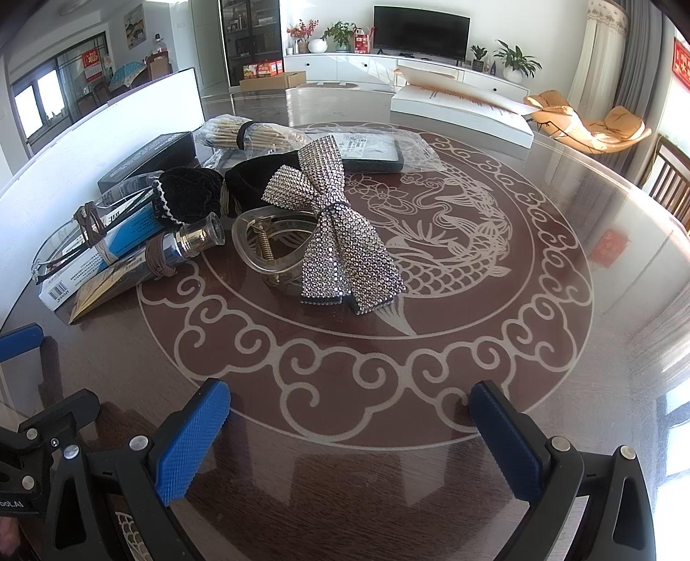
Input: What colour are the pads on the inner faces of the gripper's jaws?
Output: Blue
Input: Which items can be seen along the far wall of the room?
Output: A television, a white cabinet and potted plants
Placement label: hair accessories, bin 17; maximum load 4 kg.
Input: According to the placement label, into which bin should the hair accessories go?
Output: Bin 17
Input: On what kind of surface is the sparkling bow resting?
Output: A glossy dark brown table with a decorative pattern
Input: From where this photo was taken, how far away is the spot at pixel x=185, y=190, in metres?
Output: The spot at pixel x=185, y=190 appears at a camera distance of 0.140 metres.
